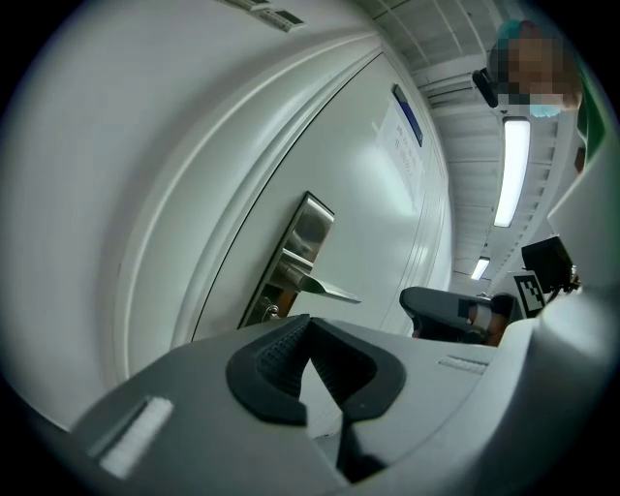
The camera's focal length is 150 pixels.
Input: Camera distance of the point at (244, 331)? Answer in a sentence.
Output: Measured from the camera, the point at (244, 331) is 0.075m away.
